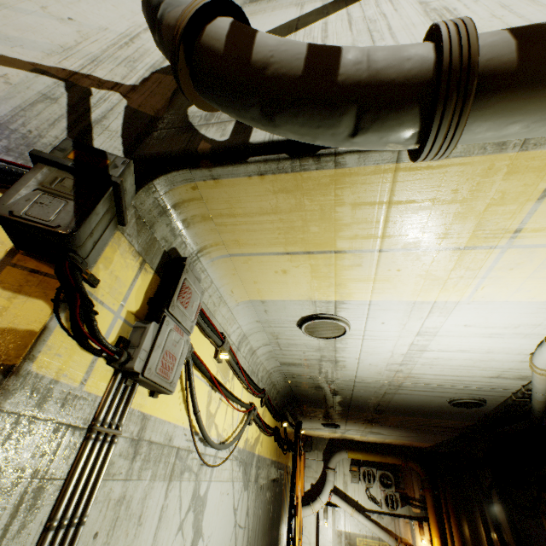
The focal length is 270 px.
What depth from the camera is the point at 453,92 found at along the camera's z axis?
123 centimetres

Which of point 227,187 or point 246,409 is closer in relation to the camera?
point 227,187

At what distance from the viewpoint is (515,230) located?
2559 millimetres

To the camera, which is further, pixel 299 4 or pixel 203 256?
pixel 299 4

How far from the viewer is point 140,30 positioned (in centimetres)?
370

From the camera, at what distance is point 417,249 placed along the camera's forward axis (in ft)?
9.52

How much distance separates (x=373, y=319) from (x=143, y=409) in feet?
10.7

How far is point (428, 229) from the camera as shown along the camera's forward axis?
2670 mm

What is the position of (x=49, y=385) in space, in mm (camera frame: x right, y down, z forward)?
(-1317, 660, 1605)

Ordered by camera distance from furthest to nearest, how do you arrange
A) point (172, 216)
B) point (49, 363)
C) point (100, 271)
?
point (172, 216), point (100, 271), point (49, 363)

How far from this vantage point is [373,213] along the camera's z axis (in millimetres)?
2590

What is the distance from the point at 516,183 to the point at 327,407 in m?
9.20

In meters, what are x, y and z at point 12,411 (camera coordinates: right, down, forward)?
(-1.36, 0.72, 1.42)

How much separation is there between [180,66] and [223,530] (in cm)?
563

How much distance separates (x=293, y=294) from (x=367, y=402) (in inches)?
249

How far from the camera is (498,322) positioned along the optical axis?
153 inches

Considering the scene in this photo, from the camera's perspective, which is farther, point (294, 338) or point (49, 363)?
point (294, 338)

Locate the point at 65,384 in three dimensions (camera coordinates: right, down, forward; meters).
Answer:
(-1.30, 0.69, 1.70)

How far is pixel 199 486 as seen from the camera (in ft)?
11.0

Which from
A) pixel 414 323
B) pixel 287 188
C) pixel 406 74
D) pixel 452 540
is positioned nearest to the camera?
pixel 406 74

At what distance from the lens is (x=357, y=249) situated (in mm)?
3006

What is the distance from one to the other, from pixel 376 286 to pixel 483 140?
2.23 meters

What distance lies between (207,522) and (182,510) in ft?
2.90
